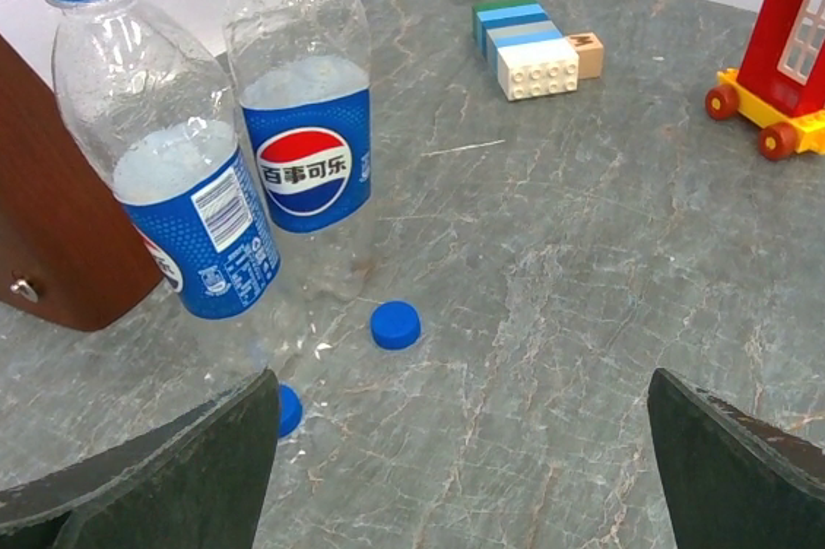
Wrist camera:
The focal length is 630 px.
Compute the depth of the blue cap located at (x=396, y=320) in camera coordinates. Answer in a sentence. The distance from the camera to the blue cap located at (x=396, y=320) is 15.1 in.
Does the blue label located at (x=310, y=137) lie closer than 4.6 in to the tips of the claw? No.
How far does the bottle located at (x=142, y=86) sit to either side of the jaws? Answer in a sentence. The lateral move that lines the hand up with the bottle located at (x=142, y=86) is 4.8 in to the left.
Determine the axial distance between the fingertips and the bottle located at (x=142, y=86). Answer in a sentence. Depth-wise, along the approach, the bottle located at (x=142, y=86) lies in front of the fingers by 5.3 in.
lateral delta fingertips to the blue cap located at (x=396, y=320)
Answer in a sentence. I need to move sideways to line up with the blue cap located at (x=396, y=320), and the move is 1.7 in to the left.
